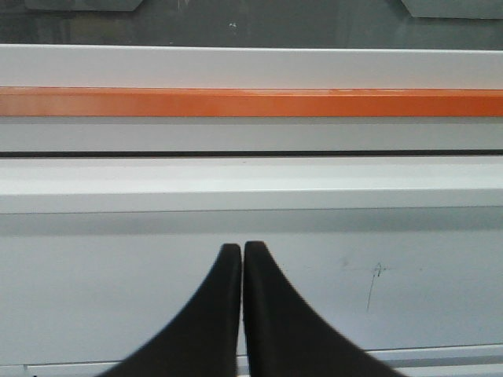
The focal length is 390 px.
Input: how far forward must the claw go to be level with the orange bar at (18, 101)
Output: It's 23.3 centimeters.
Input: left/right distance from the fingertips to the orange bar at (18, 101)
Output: 18.7 centimeters left.
